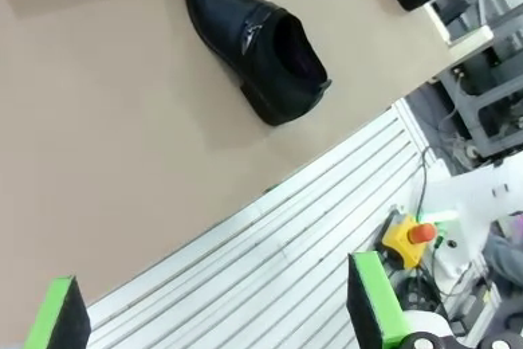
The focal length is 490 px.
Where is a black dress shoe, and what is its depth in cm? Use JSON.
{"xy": [255, 35], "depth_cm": 58.3}
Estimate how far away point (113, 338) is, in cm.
58.5
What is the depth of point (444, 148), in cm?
246.2
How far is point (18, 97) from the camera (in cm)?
48.3
